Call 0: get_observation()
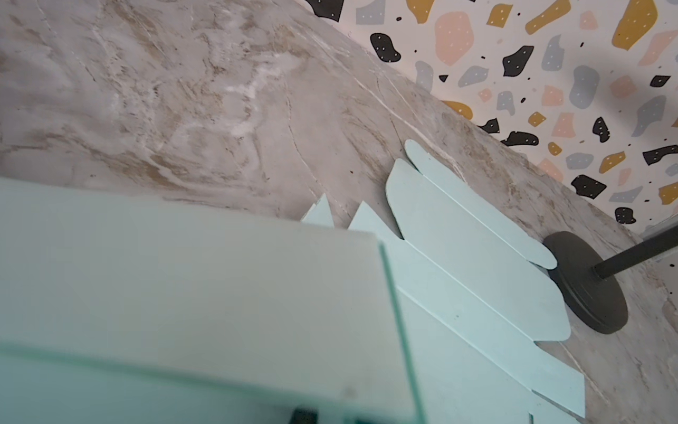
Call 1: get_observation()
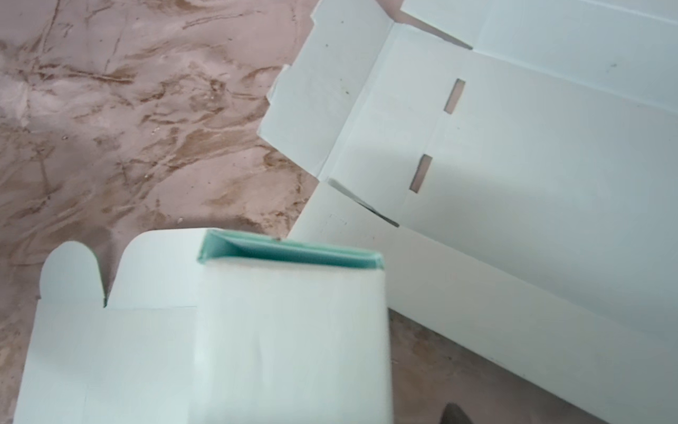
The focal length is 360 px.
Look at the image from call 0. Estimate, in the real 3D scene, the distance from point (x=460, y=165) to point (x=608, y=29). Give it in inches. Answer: 9.7 inches
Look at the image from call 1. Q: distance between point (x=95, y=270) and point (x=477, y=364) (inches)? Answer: Approximately 8.0 inches.
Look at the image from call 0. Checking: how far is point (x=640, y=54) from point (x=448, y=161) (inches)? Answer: I'd say 11.5 inches.
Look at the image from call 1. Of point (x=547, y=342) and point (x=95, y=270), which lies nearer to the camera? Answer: Point (x=547, y=342) is in front.
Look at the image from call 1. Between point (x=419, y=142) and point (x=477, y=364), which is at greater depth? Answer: point (x=419, y=142)
